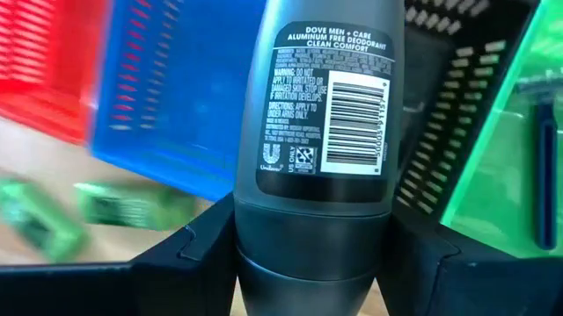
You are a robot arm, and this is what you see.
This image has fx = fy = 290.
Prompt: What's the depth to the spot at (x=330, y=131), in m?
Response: About 0.06 m

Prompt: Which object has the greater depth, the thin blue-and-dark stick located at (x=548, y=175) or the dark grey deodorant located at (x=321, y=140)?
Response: The thin blue-and-dark stick

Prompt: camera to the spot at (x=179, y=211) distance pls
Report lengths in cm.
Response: About 24 cm

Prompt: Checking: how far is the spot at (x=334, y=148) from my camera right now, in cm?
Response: About 6 cm

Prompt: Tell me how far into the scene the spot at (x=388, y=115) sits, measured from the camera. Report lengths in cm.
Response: About 7 cm

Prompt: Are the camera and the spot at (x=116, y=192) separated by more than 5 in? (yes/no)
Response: Yes

